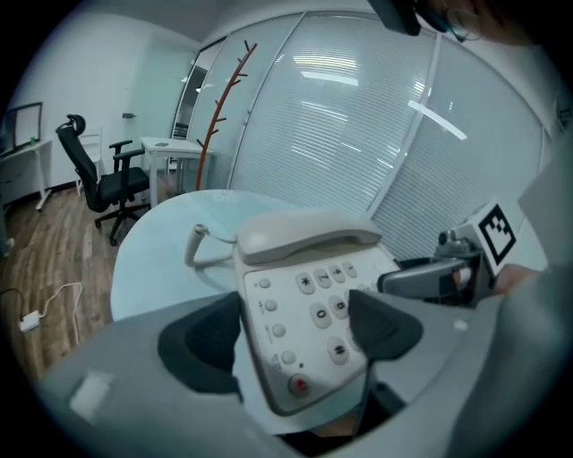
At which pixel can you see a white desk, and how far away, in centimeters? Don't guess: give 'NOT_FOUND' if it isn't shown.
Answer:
<175, 148>, 81.7 centimeters
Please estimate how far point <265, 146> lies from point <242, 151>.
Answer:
23.9 centimeters.
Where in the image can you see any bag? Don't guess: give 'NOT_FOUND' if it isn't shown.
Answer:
NOT_FOUND
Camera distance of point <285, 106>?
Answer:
75.6 centimeters.
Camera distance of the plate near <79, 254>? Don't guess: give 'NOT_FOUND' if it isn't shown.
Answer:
NOT_FOUND
